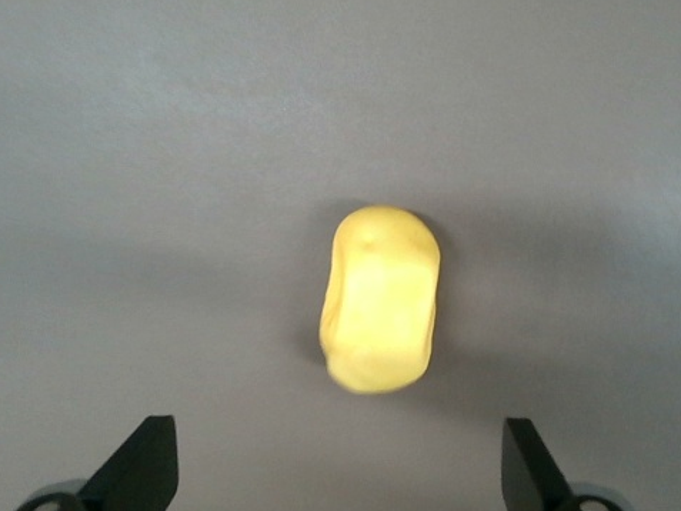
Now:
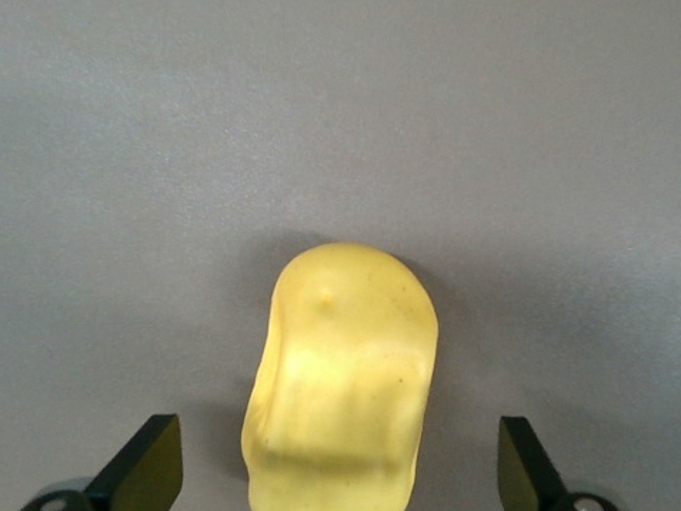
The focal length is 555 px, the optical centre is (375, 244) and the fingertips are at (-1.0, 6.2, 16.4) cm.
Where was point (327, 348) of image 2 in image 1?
[370, 273]
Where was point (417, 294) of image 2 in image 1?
[425, 236]
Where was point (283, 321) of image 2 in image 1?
[342, 257]
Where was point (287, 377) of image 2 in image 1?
[347, 291]
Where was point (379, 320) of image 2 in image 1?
[402, 254]
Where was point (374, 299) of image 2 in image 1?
[398, 240]
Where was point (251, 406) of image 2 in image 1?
[325, 311]
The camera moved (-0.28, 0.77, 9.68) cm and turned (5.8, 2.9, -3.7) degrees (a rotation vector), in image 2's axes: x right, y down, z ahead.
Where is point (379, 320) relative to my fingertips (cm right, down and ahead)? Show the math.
Match in image 1: (402, 254)
Lens distortion: small
Without the rotation = (402, 254) rotated by (-5.8, -2.9, 3.7) degrees = (371, 311)
Disparity in y = 311 - 320 = -9 px, too small to triangulate
Depth: about 14.7 cm
Right of the camera = (x - centre x) * depth / focal length = (379 - 375) * 14.7 / 555 = 0.1 cm
Down from the camera = (y - centre y) * depth / focal length = (320 - 244) * 14.7 / 555 = 2.0 cm
Offset = (right, down, depth) - fingertips = (0.1, 2.0, 14.7) - (-1.0, 6.2, 16.4) = (1.1, -4.2, -1.7) cm
Between the fingers? no
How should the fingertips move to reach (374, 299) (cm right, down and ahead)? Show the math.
Match in image 1: (398, 240)
Lens distortion: small
Without the rotation = (398, 240) rotated by (-5.8, -2.9, 3.7) degrees = (368, 297)
Disparity in x = 368 - 374 = -6 px, too small to triangulate
Depth: about 14.8 cm
Right of the camera = (x - centre x) * depth / focal length = (374 - 375) * 14.8 / 555 = 0.0 cm
Down from the camera = (y - centre y) * depth / focal length = (299 - 244) * 14.8 / 555 = 1.5 cm
Offset = (right, down, depth) - fingertips = (0.0, 1.5, 14.8) - (-1.0, 6.2, 16.4) = (1.0, -4.7, -1.6) cm
Between the fingers? no
